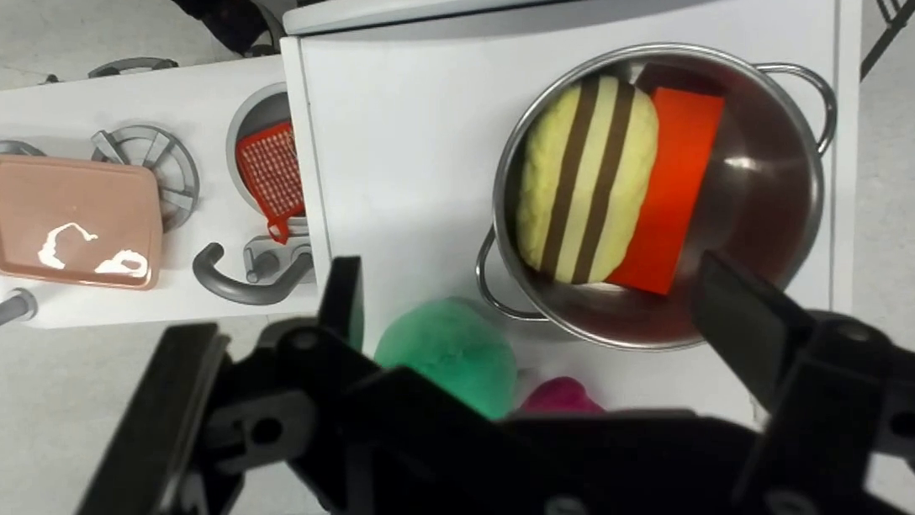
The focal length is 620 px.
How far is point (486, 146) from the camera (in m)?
0.305
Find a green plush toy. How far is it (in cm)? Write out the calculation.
Pixel: (447, 356)
Edges: (398, 318), (517, 377)
Span in pixels = sqrt((517 - 398)^2 + (377 - 318)^2) = 133 px
Physical span: about 6.2 cm
Depth = focal length * physical span / span in pixels = 620 * 6.2 / 133 = 28.9 cm
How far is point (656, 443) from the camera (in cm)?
9.0
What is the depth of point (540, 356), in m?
0.317
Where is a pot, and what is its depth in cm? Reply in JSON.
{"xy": [775, 187], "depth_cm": 25.8}
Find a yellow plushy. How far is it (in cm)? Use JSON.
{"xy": [586, 178], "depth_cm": 24.8}
